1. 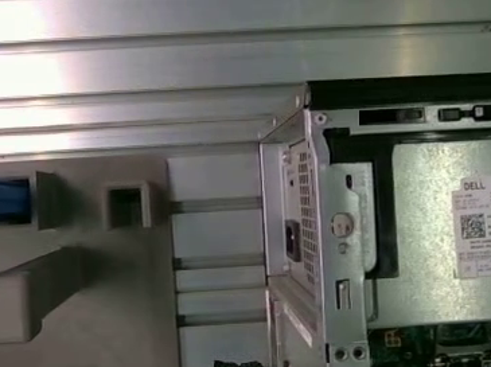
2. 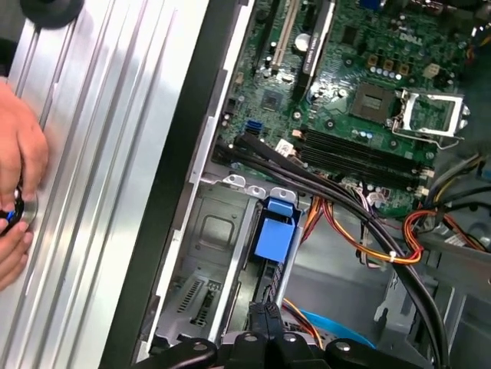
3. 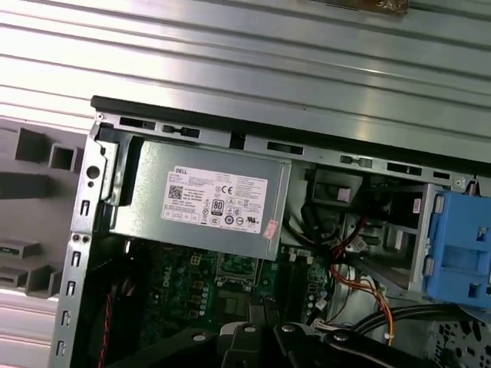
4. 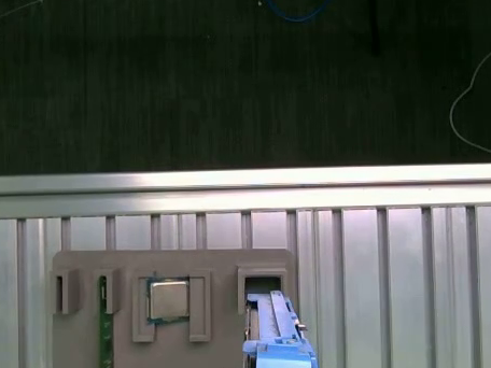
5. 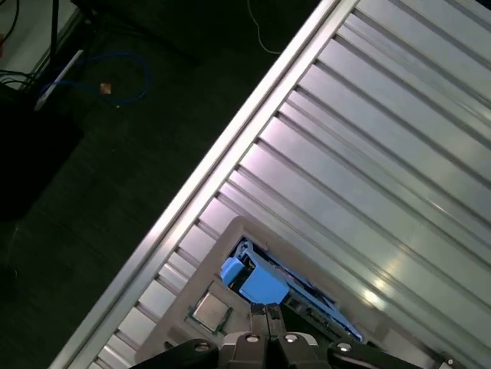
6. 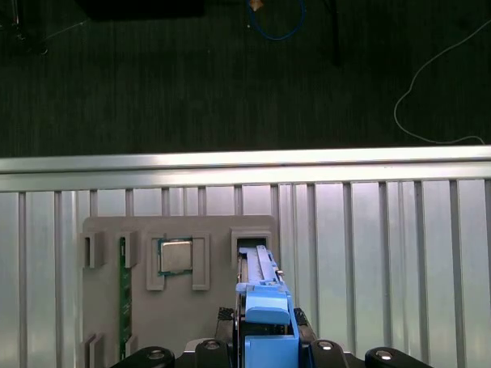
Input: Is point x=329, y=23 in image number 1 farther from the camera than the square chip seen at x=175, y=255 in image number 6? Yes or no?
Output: yes
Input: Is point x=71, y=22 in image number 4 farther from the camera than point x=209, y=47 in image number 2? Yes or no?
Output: yes
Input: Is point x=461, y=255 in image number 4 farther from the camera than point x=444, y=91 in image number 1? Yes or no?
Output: yes
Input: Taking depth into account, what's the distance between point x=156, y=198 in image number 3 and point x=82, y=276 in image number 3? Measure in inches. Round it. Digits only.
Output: 3
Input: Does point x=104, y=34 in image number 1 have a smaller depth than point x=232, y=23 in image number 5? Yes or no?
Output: yes
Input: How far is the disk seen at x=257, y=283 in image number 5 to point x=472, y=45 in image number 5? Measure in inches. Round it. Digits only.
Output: 15
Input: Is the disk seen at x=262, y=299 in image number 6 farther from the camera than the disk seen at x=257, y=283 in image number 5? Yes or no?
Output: no
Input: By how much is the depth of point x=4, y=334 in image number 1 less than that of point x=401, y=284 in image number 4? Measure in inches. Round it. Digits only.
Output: 6
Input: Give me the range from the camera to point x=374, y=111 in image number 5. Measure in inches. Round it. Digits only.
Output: 14
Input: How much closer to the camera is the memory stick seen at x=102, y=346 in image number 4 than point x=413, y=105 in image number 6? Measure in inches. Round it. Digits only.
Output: 34
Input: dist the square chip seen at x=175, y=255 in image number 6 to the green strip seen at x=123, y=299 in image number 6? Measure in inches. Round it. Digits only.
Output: 3
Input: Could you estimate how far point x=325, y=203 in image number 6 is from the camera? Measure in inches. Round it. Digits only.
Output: 14
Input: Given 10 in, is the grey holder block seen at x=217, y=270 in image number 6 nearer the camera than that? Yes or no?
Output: no
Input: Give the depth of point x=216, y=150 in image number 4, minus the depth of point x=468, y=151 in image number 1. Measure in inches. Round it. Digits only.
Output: 38
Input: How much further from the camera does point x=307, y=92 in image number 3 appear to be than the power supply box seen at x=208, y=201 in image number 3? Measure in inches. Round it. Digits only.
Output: 6
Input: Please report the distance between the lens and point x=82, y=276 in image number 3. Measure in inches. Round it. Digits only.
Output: 9
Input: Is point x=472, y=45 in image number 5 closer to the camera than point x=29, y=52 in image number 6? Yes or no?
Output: yes
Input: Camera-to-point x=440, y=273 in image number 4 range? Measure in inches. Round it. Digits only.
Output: 14
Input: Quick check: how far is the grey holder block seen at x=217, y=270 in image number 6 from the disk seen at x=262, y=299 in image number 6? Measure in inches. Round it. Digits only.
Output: 8
